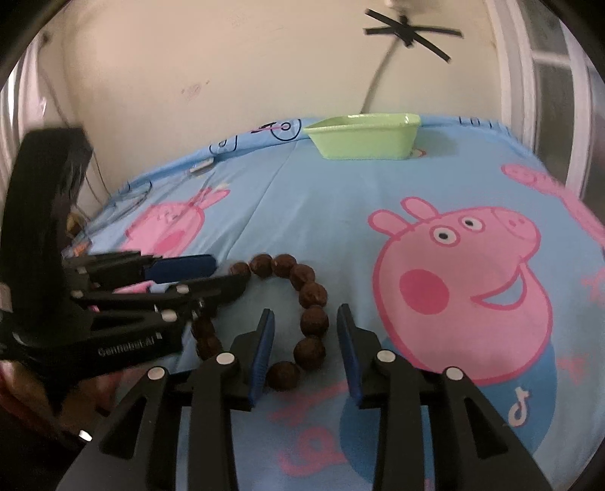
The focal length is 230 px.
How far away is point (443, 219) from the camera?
16.6 centimetres

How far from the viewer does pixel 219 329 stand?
0.137 metres

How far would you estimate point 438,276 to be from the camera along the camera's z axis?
0.420 feet

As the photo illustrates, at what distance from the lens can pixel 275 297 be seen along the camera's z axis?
0.481 ft

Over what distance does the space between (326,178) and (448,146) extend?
23.4cm

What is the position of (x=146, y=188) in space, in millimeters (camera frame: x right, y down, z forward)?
(-451, -197, 530)

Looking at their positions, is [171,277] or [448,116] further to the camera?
[448,116]

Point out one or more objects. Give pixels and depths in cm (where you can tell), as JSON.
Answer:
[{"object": "blue cartoon-pig cloth", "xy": [333, 211], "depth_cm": 20.9}, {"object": "green tray", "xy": [363, 137], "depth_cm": 27.3}, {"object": "brown bead bracelet", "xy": [303, 298]}]

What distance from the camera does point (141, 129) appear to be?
0.485m

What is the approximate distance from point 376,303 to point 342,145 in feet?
0.821

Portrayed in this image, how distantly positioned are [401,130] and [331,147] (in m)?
0.104

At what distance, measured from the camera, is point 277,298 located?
0.146m

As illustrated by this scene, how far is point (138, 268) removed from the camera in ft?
0.431

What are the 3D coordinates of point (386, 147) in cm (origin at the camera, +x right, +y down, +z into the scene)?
(11.1, -14.7, 27.4)

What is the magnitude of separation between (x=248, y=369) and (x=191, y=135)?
63.0 centimetres

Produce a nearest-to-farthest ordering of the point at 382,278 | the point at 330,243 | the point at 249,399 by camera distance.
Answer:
the point at 249,399, the point at 382,278, the point at 330,243

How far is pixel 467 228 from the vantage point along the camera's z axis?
151 mm

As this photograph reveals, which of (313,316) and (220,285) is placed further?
(220,285)
